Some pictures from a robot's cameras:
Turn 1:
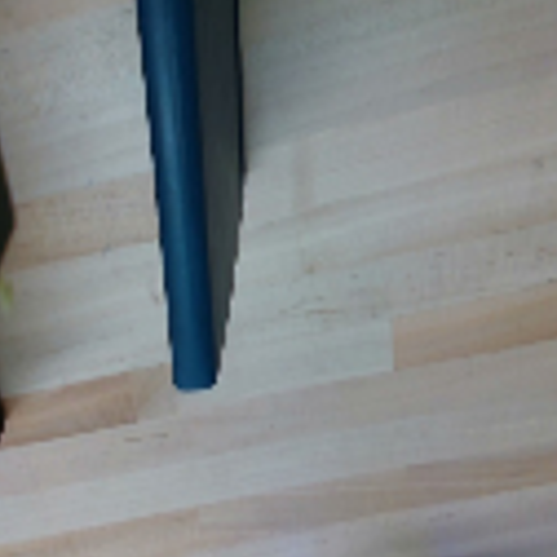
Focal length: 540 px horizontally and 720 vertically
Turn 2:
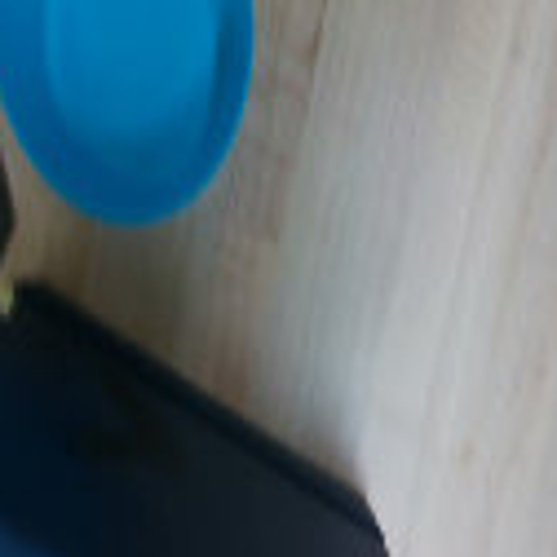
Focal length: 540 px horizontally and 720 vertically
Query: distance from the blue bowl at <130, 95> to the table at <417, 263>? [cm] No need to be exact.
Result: 17
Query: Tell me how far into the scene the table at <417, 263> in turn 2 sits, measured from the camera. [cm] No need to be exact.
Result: 30
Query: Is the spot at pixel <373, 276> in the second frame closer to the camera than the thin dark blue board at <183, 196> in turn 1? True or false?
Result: False
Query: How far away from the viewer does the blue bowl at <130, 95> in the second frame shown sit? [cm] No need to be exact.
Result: 29
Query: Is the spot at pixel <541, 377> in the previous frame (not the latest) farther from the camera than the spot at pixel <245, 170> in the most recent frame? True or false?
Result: True
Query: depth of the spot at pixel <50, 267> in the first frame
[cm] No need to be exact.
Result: 33
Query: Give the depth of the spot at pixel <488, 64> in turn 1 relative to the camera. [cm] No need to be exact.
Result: 29
